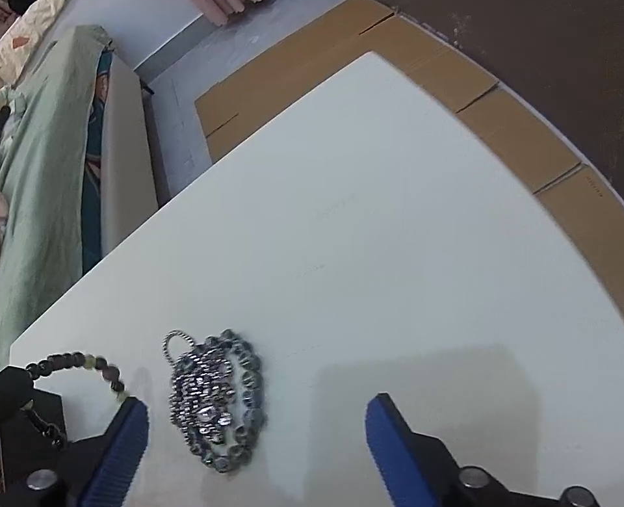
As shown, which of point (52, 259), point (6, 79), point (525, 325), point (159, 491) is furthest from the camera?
point (6, 79)

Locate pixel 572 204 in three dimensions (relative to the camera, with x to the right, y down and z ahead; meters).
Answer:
(0.454, -0.095, 0.582)

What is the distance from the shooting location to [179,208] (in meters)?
0.281

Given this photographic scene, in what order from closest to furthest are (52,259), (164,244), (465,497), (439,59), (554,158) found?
(465,497), (164,244), (52,259), (554,158), (439,59)

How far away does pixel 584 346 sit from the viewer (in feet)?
0.419

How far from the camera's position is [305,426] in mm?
169

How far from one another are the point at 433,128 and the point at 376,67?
2.88 inches

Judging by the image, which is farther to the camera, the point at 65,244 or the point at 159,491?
the point at 65,244

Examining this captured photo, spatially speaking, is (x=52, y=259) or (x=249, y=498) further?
(x=52, y=259)

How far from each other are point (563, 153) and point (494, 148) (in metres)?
0.140

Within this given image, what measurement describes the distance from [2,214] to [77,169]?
18.8cm

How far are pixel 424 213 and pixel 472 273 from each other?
0.129 ft

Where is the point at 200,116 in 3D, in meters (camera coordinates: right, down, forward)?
(-0.347, -0.453, 1.210)

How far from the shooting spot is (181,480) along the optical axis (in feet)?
0.601

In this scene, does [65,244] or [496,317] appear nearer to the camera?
[496,317]

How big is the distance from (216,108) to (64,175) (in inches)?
25.97

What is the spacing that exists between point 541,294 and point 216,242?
0.616 feet

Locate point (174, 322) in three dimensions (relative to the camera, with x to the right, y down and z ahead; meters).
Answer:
(-0.085, 0.042, 0.235)

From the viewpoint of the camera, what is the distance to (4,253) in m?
0.473

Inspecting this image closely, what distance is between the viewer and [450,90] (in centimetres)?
79.9

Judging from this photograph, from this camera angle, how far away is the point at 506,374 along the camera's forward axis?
140 mm

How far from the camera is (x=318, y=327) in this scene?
0.189 metres

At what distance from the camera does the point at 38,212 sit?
509 mm
